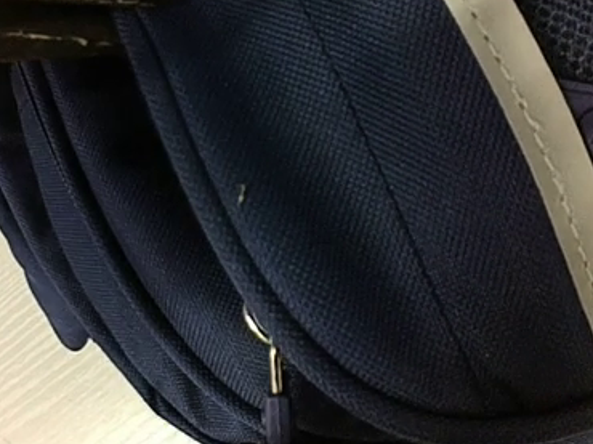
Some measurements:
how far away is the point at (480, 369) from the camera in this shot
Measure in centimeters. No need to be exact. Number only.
8
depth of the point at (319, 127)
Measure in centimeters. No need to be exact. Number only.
8
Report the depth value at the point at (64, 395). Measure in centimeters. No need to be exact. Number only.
22
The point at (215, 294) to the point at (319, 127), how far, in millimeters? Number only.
40
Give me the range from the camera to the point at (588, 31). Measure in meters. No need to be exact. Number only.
0.07
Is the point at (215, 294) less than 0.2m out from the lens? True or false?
true
